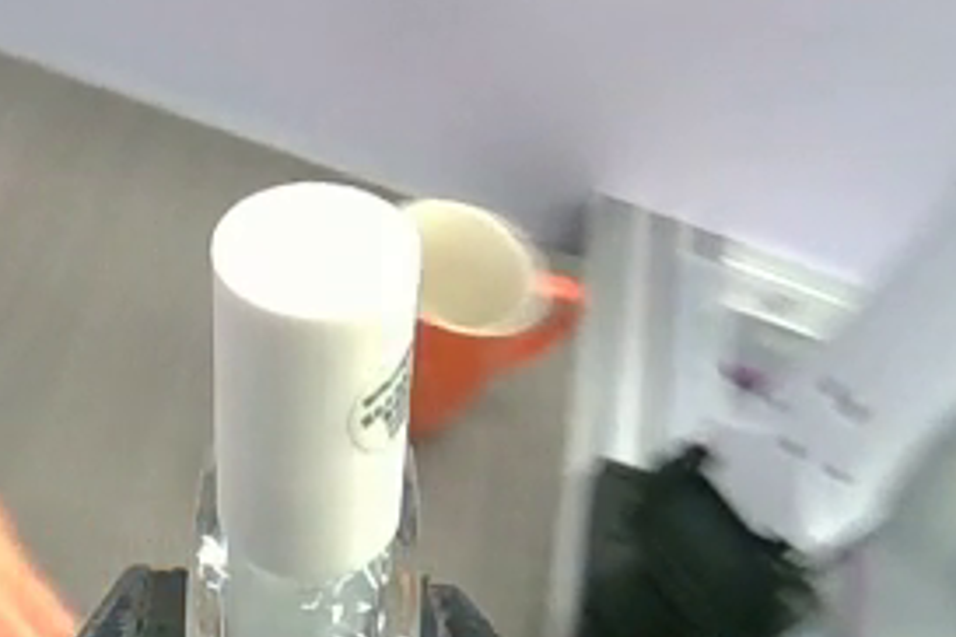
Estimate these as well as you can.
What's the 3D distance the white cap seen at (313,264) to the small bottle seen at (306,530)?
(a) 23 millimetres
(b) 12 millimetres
a
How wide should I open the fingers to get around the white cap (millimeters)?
15 millimetres.
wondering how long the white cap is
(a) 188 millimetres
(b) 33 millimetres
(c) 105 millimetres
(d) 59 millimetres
b
